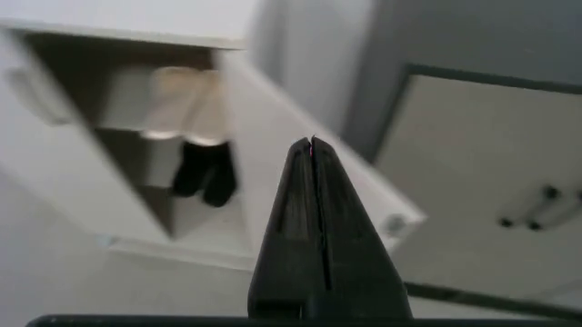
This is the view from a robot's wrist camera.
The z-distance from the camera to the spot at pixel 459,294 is 35.0 inches.
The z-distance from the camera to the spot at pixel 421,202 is 20.6 inches.
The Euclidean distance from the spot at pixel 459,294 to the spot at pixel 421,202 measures 22.3 inches.
